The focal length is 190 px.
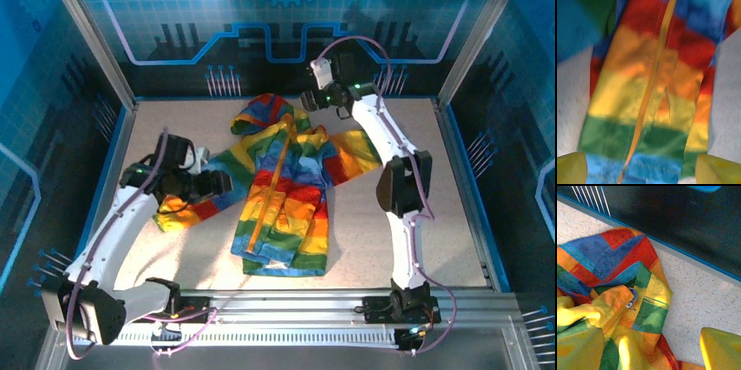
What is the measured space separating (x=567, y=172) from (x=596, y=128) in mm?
175

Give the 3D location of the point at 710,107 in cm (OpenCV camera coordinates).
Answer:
(13.3, 3.5, 42.1)

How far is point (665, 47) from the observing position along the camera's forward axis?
0.27 m

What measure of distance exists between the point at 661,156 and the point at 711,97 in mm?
163

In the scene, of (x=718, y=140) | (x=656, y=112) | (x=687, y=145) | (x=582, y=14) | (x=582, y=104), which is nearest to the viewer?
(x=582, y=14)

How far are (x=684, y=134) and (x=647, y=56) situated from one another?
6.62 inches

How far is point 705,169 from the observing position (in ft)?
0.27

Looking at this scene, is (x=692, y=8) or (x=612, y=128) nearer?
(x=612, y=128)

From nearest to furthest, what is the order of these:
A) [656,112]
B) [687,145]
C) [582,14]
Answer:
1. [582,14]
2. [656,112]
3. [687,145]

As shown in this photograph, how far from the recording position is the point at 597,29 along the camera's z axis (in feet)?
0.80

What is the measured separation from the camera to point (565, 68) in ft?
0.80

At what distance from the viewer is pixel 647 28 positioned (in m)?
0.25

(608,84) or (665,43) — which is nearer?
(608,84)

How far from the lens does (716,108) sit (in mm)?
431

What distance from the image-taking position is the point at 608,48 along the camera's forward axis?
0.26 meters

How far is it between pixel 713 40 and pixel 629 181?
285 millimetres

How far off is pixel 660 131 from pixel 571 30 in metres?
0.20

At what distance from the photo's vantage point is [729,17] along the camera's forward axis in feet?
1.38

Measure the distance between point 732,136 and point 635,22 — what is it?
0.38m

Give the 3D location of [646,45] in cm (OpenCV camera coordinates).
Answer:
(-0.4, -6.1, 25.1)

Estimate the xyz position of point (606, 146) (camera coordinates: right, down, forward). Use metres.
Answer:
(-0.055, 0.069, 0.241)

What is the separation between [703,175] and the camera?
8.4cm

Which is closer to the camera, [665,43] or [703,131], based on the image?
[665,43]
